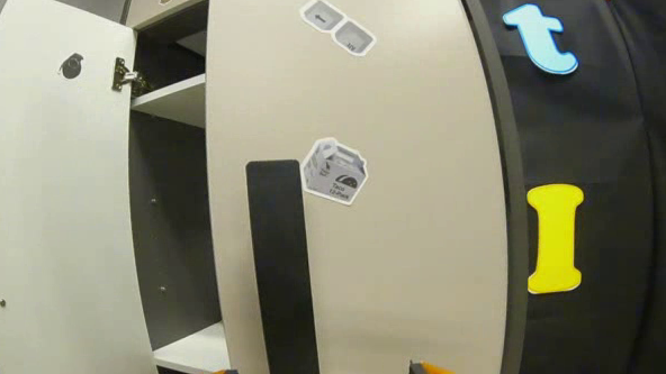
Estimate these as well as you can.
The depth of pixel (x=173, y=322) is 0.51 m.
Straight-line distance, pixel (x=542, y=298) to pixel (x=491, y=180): 0.67 m.
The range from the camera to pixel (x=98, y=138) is 0.41 m.
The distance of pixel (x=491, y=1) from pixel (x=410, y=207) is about 1.03 m.
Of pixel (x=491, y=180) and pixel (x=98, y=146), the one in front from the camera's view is pixel (x=491, y=180).
